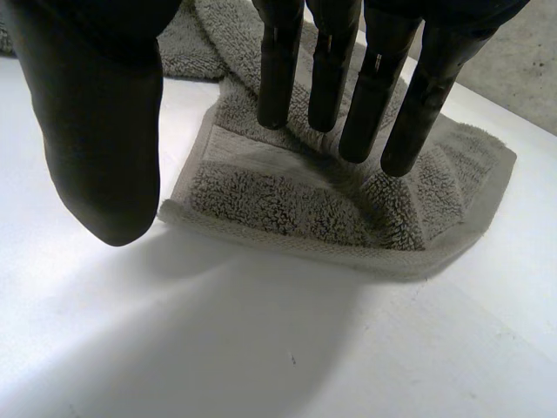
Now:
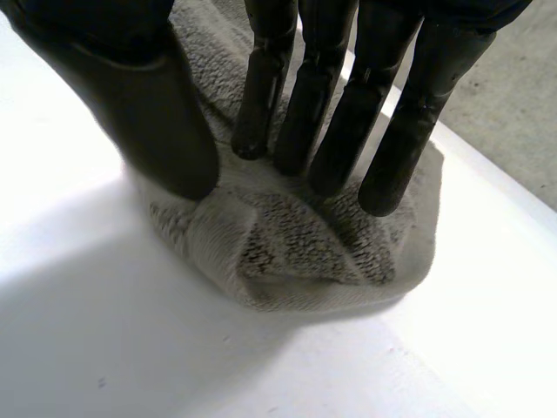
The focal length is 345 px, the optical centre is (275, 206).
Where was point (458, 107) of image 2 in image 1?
[522, 91]
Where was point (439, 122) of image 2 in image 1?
[502, 108]
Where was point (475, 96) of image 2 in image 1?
[541, 76]
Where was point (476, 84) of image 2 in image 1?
[541, 65]
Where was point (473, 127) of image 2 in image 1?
[541, 109]
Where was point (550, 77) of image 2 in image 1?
out of view
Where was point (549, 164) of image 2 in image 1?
out of view
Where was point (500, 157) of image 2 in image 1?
out of view
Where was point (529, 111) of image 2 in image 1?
out of view
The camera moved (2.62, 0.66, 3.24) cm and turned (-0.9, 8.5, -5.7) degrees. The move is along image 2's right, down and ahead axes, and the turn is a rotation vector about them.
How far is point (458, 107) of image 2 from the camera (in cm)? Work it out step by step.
In image 1: (522, 91)
Lens distortion: small
Without the rotation = (522, 91) rotated by (0.9, -8.5, 5.7) degrees = (462, 116)
Disparity in y = 116 - 107 = 9 px, too small to triangulate
Estimated depth ≈ 58.3 cm
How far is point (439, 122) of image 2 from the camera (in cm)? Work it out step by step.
In image 1: (502, 108)
Lens distortion: small
Without the rotation = (502, 108) rotated by (0.9, -8.5, 5.7) degrees = (443, 129)
Disparity in y = 129 - 122 = 7 px, too small to triangulate
Estimated depth ≈ 60.1 cm
